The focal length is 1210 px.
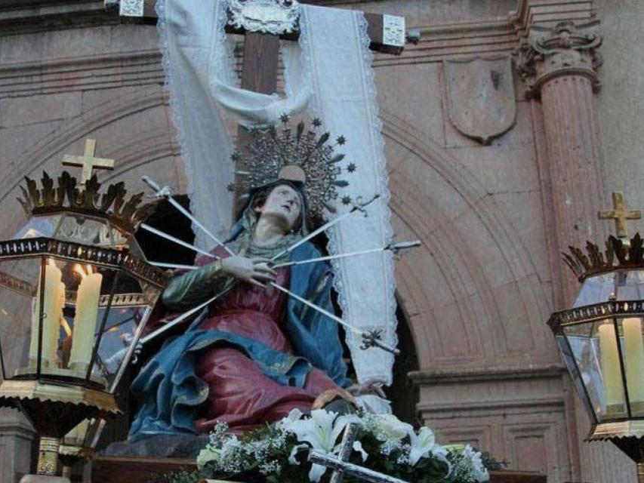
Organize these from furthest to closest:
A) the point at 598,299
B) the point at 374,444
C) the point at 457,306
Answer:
the point at 457,306
the point at 598,299
the point at 374,444

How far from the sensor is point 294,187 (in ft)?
19.4

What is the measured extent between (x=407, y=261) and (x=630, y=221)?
1797 mm

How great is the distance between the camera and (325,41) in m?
6.87

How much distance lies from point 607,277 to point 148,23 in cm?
306

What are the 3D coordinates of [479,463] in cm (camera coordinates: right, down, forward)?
(55, 78, 425)

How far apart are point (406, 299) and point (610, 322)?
200 inches

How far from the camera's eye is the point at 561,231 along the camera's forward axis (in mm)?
9485

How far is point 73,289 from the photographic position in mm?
4250

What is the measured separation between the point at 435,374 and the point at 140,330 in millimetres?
5139

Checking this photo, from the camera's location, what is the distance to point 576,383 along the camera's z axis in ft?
16.2

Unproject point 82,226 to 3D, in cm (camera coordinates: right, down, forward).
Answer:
(-87, -6, 440)

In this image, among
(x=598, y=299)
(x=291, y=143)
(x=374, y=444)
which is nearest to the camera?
(x=374, y=444)

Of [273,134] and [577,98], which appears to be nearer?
[273,134]

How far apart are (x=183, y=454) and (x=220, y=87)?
226cm

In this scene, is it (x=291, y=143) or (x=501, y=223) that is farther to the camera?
(x=501, y=223)

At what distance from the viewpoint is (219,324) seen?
5.46 metres

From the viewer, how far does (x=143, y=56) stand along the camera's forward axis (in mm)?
10773

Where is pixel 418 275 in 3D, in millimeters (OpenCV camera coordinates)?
(783, 278, 9821)

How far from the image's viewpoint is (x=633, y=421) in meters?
4.50

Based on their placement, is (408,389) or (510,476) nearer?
(510,476)

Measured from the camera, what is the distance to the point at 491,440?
9.25 m

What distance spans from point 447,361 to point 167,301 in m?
4.31
